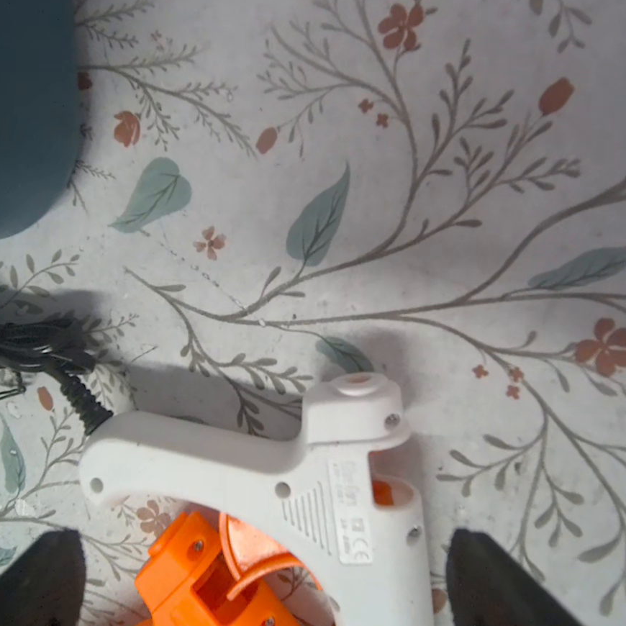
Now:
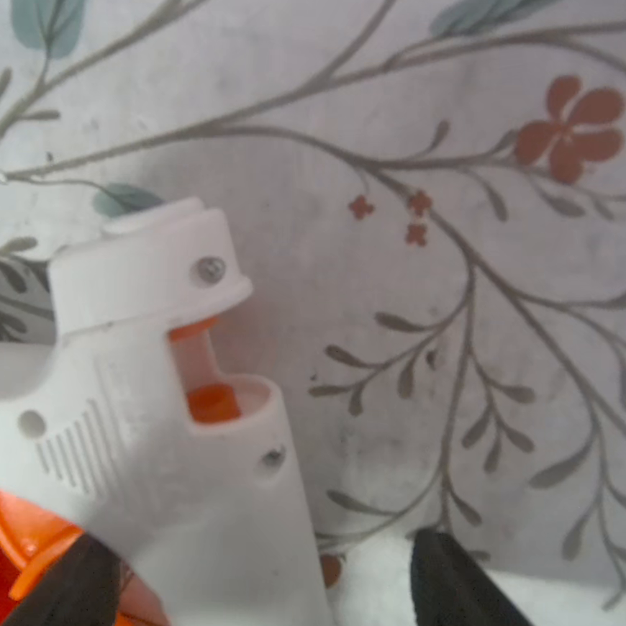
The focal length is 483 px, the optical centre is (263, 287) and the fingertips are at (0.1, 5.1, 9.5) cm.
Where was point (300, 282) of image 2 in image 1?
[438, 409]
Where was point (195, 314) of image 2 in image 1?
[384, 445]
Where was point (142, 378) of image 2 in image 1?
[351, 475]
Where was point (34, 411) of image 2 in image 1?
[285, 483]
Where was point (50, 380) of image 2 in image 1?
[298, 467]
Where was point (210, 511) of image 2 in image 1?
[377, 560]
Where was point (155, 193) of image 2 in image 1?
[355, 345]
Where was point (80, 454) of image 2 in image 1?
[307, 512]
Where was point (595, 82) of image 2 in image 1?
[623, 324]
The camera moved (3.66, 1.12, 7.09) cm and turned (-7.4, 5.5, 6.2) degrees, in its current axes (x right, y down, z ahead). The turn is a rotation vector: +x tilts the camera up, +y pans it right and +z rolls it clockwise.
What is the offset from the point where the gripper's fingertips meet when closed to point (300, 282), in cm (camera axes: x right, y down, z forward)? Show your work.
In image 1: (438, 409)
Lens distortion: small
Corrected for the turn = (438, 409) rotated by (7.4, -5.5, -6.2) degrees = (392, 326)
Shift in x = 392 - 300 = 92 px
Pixels from centre = 392 - 263 = 129 px
Depth = (focal length * move right - pixels from centre * move ahead) / shift = (483 * 3.66 - 129 * 7.09) / 92 = (1767.78 - 914.61) / 92 = 853.17 / 92 = 9.3 cm
Right of the camera = (x - centre x) * depth / focal length = (300 - 263) * 9.3 / 483 = 0.7 cm
Down from the camera = (y - centre y) * depth / focal length = (282 - 287) * 9.3 / 483 = -0.1 cm
Offset = (right, down, depth) - fingertips = (0.7, -0.1, 9.3) - (0.1, 5.1, 9.5) = (0.6, -5.2, -0.2) cm
If I closed now, would that point be between the fingertips? no
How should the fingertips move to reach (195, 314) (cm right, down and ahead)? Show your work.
In image 1: (384, 445)
Lens distortion: small
Corrected for the turn = (384, 445) rotated by (7.4, -5.5, -6.2) degrees = (345, 365)
Shift in x = 345 - 195 = 150 px
Pixels from centre = 345 - 263 = 82 px
Depth = (focal length * move right - pixels from centre * move ahead) / shift = (483 * 3.66 - 82 * 7.09) / 150 = (1767.78 - 581.38) / 150 = 1186.4 / 150 = 7.9 cm
Right of the camera = (x - centre x) * depth / focal length = (195 - 263) * 7.9 / 483 = -1.1 cm
Down from the camera = (y - centre y) * depth / focal length = (314 - 287) * 7.9 / 483 = 0.4 cm
Offset = (right, down, depth) - fingertips = (-1.1, 0.4, 7.9) - (0.1, 5.1, 9.5) = (-1.2, -4.7, -1.6) cm
If I closed now, would that point be between the fingertips? no
